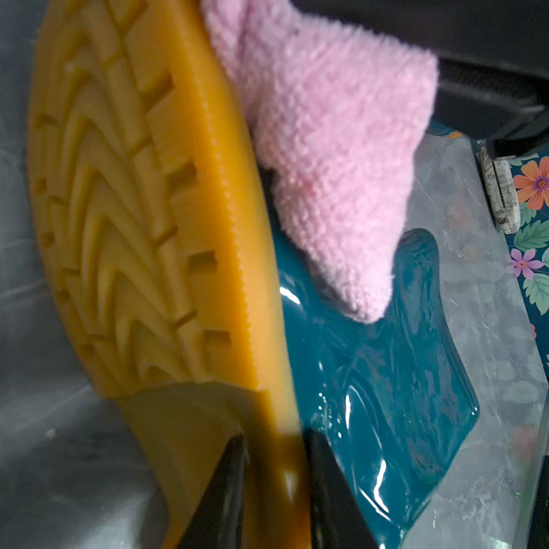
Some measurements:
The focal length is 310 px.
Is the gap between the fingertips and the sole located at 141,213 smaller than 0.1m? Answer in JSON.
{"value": true}
